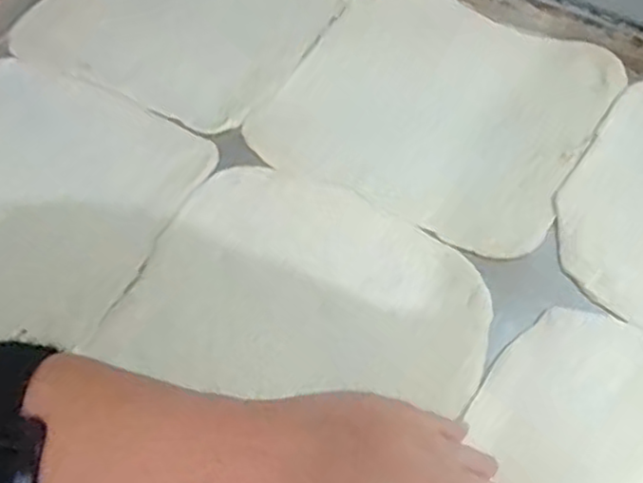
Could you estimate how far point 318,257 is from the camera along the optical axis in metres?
0.40

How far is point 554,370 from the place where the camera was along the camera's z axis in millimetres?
357

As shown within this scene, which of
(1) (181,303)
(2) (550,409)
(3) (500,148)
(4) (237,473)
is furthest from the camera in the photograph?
(3) (500,148)

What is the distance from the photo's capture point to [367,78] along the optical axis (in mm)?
483

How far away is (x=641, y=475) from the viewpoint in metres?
0.32

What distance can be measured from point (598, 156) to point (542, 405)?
17.1 centimetres

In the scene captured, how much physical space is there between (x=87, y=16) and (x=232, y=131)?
0.482 ft

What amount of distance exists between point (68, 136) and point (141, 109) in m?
0.05

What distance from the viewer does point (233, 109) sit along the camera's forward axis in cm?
47.5

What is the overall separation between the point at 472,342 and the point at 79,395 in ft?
0.65

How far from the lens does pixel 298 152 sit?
44.6 centimetres

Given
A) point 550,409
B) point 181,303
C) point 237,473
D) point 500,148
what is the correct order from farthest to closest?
point 500,148
point 181,303
point 550,409
point 237,473

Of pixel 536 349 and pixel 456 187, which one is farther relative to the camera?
pixel 456 187

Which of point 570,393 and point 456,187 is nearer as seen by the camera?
point 570,393

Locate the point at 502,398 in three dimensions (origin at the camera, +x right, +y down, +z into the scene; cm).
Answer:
(9.6, 8.2, 34.9)

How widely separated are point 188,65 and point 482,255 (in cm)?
23.8

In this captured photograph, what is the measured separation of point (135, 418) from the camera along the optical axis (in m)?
0.25

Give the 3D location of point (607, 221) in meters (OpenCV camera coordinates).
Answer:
(0.171, -0.012, 0.400)

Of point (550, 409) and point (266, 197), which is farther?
point (266, 197)

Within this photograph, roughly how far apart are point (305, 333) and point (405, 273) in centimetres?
6.6

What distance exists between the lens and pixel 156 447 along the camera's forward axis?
247 millimetres

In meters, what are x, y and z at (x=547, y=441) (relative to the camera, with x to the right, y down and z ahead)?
(0.117, 0.102, 0.336)

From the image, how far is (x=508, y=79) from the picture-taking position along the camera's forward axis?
1.556 feet
